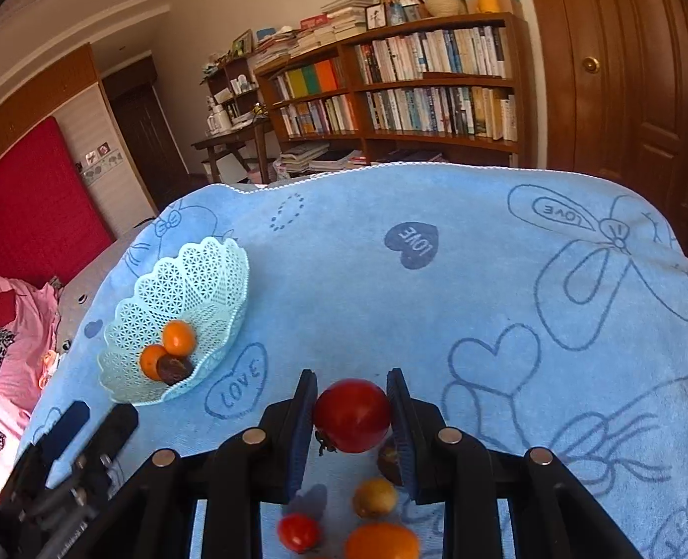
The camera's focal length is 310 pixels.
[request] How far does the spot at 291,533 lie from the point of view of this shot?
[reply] 13.3 centimeters
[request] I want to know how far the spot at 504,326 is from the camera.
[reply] 22.3 centimeters
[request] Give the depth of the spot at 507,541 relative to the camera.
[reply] 10.9 centimeters
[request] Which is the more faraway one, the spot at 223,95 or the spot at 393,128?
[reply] the spot at 223,95
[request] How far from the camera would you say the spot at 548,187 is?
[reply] 33.4 centimeters
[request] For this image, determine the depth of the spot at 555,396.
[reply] 16.8 centimeters
